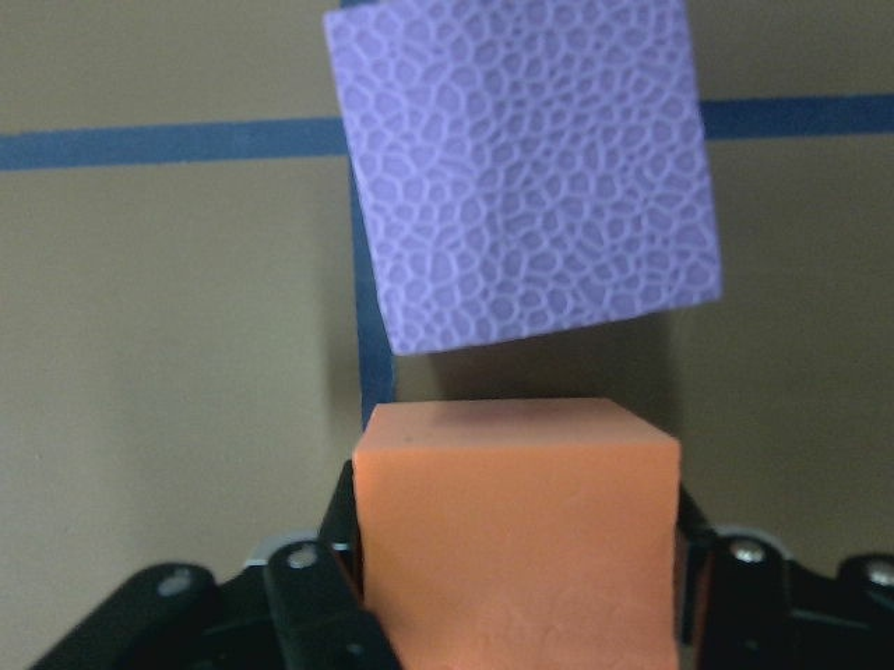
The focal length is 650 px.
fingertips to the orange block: 0.033 metres
